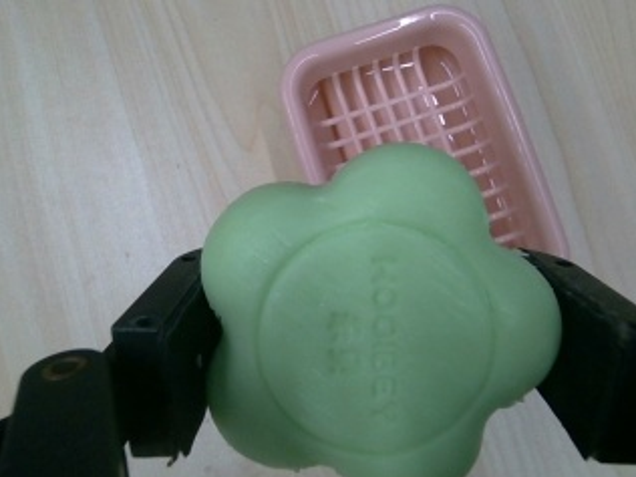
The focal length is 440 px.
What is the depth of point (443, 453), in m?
0.066
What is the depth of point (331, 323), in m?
0.065
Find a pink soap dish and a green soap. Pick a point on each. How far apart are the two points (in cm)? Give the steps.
Pink soap dish: at (399, 83), depth ≈ 18.3 cm
Green soap: at (389, 316), depth ≈ 6.4 cm
Gap across the image ≈ 8.0 cm
Depth gap = 18.3 - 6.4 = 11.9 cm
Distance = √(gap across the image² + depth gap²) = √(8.0² + 11.9²) = 14.3 cm
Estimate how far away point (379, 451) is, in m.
0.065
